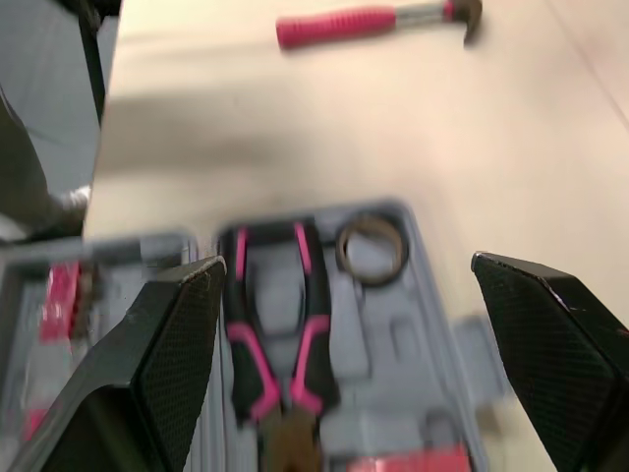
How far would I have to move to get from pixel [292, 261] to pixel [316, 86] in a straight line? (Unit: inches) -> 6.1 inches
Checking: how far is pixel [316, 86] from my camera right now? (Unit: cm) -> 30.8 centimetres
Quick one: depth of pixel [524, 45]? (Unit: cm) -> 32.6 centimetres
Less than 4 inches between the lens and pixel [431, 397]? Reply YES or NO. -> NO
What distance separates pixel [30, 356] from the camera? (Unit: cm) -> 20.0 centimetres
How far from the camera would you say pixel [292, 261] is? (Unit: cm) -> 23.3 centimetres
